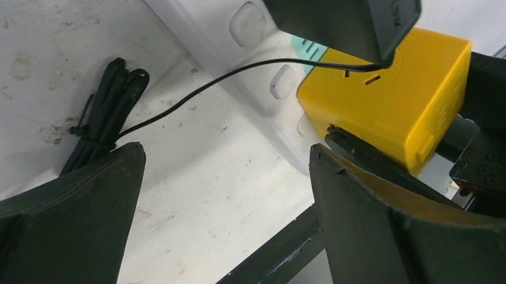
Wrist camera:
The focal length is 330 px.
> Quick one: lateral offset from the jaws to the yellow cube adapter located at 394,105?
A: 7.5 cm right
B: 7.5 cm left
A
> Along the gripper's axis, how far is the yellow cube adapter located at 394,105 ahead of the jaws?
A: 5.8 cm
B: 1.3 cm
C: 2.7 cm
B
